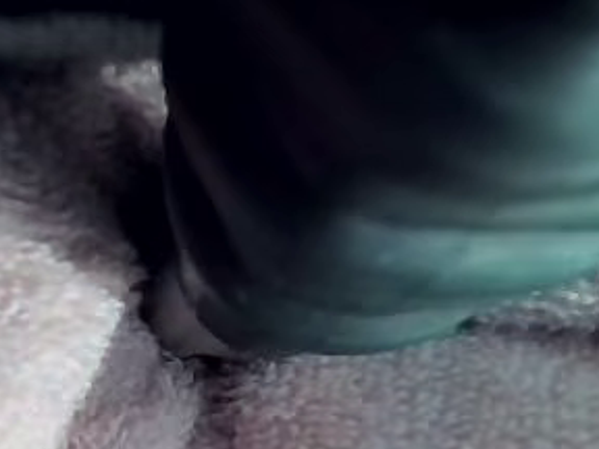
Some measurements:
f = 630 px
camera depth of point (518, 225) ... 2.8 in
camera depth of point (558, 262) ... 3.0 in
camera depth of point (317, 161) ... 2.6 in
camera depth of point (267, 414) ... 3.3 in
